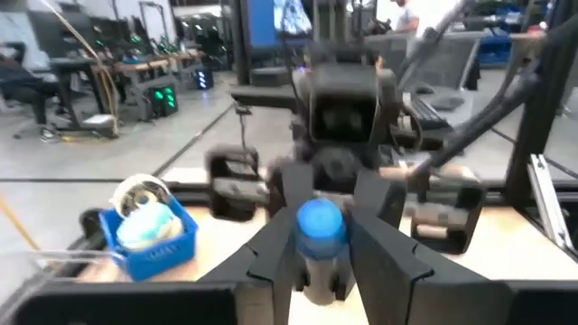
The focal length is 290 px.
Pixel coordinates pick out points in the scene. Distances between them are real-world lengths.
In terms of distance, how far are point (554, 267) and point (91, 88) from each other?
466.3 cm

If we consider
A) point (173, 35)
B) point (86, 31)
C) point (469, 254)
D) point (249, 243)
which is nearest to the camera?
point (249, 243)

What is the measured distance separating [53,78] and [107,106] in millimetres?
634

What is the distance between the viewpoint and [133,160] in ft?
9.720

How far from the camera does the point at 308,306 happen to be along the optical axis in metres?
0.357

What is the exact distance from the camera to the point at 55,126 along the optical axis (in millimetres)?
3727

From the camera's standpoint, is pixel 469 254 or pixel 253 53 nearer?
pixel 469 254

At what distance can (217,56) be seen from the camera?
17.622 feet

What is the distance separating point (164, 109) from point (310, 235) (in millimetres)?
4737

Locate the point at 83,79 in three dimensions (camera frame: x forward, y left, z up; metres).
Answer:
(3.798, 2.727, 1.122)

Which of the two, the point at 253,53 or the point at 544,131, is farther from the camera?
the point at 253,53

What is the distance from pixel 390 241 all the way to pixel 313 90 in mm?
135

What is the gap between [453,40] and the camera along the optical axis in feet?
4.714

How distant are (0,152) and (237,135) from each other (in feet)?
8.753

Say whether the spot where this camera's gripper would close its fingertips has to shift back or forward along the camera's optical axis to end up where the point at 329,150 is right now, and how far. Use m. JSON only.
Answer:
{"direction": "forward", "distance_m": 0.097}

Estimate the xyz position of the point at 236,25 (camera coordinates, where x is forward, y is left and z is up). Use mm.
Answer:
(898, 170, 431)

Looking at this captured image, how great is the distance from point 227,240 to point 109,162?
9.966 ft

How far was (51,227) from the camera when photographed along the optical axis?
194.2 cm

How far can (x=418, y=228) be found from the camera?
203 mm

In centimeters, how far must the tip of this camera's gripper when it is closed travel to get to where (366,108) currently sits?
11.0

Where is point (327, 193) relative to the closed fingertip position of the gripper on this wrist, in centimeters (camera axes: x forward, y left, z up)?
(8.9, -1.4, 0.0)

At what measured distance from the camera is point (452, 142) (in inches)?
19.90

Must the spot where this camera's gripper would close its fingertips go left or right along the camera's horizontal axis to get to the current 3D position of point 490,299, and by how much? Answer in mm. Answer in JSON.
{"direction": "right", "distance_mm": 16}

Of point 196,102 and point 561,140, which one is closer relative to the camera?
point 561,140

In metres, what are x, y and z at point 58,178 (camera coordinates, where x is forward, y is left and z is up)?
(2.649, 2.134, -0.119)

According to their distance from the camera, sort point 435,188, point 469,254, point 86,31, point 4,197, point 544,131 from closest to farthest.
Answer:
point 435,188
point 469,254
point 544,131
point 4,197
point 86,31

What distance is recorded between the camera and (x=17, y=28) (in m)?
3.682
